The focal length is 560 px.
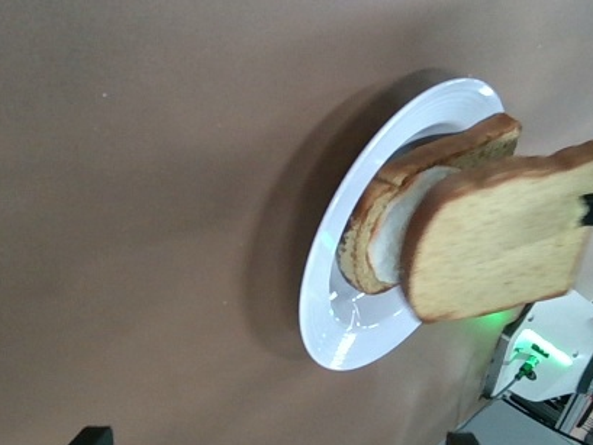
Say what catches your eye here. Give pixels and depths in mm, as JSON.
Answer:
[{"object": "plate", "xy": [341, 325], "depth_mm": 383}, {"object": "held slice", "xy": [493, 238], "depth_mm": 342}]

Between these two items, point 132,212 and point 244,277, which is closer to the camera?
point 132,212

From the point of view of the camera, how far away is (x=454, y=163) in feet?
1.204

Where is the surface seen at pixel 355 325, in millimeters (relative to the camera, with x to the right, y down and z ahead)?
(43, 75, 402)

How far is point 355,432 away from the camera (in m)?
0.558

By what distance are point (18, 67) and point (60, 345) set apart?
0.415ft

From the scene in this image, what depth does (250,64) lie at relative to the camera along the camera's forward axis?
266mm

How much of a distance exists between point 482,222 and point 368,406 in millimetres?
291

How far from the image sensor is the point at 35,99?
20.6cm

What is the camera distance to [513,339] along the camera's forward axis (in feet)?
2.630

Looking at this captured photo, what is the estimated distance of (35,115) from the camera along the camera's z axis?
0.208 meters

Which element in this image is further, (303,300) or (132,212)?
(303,300)

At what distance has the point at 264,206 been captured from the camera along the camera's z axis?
316 mm

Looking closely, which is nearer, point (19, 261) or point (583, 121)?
point (19, 261)

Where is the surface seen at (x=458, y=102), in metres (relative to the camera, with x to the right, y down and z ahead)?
(0.100, -0.074, 0.347)

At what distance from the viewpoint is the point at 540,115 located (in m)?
0.535

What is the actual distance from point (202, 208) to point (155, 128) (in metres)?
0.053

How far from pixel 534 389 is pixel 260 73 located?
750mm
